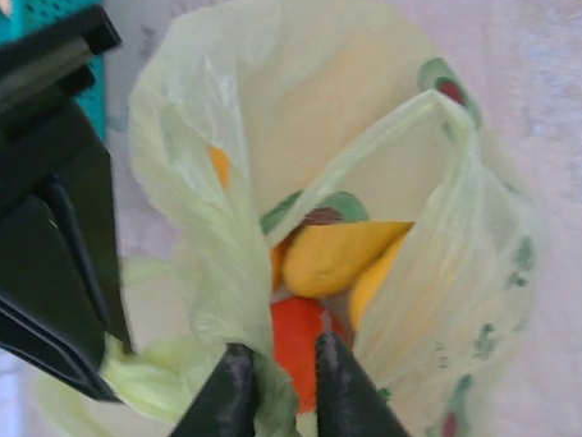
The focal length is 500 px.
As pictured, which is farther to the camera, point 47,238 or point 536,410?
point 536,410

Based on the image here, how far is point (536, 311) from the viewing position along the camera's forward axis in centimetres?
28.2

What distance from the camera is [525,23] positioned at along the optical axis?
0.274 metres

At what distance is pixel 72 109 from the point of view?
119mm

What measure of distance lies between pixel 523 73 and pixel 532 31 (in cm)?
2.3

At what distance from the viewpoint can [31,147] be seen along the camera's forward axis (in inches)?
4.24

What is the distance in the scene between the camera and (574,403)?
27.5 cm

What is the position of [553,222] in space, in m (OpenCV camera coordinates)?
(0.143, 0.002, 0.274)

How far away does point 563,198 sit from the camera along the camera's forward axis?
271 mm

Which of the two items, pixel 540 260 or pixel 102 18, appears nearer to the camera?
pixel 102 18

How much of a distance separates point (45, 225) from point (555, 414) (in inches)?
11.10

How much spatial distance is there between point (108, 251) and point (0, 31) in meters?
0.582

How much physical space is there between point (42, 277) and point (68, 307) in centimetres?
1.2

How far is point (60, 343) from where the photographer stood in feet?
0.421

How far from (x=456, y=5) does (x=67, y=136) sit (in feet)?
0.847

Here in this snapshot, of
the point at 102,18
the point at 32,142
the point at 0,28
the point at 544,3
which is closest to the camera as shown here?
the point at 32,142

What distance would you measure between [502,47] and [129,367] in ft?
0.852

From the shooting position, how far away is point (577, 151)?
0.265 m

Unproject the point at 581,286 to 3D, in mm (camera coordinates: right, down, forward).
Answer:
(154, 36, 269)

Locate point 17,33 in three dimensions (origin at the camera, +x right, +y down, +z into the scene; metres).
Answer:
(-0.213, -0.143, 0.371)

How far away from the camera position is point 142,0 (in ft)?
1.458

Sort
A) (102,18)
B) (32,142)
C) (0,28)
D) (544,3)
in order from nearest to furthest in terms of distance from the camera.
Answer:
(32,142) < (102,18) < (544,3) < (0,28)

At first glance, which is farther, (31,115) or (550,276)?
(550,276)
